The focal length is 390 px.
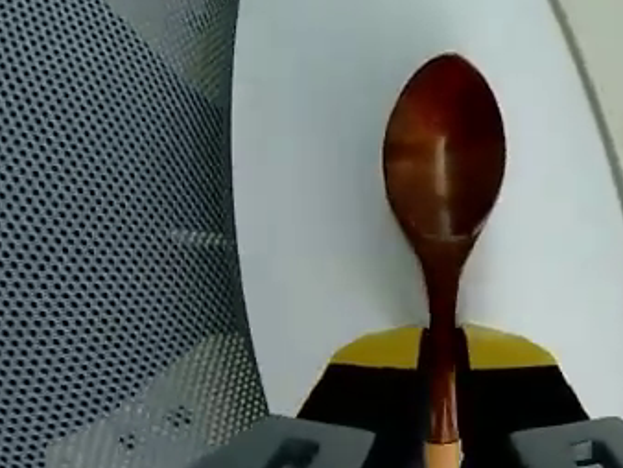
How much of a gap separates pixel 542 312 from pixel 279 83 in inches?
5.15

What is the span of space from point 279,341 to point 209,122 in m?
0.098

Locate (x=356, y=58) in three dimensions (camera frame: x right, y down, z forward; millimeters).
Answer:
(15, -67, 139)

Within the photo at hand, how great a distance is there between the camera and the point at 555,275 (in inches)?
4.44

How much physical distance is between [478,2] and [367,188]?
0.287 ft

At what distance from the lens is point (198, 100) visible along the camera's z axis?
166 mm

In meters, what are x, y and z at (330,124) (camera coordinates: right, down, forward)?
(0.006, -0.040, 0.140)

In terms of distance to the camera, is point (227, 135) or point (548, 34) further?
point (227, 135)

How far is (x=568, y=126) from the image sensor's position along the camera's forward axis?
112mm

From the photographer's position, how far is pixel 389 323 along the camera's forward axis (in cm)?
13.0

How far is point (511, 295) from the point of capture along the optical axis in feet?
0.386

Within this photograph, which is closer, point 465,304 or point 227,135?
point 465,304

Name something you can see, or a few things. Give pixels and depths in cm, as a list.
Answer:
- wooden spoon (443,166): 11.6 cm

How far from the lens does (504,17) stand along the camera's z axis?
0.395 feet

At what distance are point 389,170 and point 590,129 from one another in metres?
0.076

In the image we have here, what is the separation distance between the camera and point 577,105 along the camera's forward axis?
111 millimetres

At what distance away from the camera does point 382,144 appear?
13.4 cm

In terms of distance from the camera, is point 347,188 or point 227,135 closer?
point 347,188
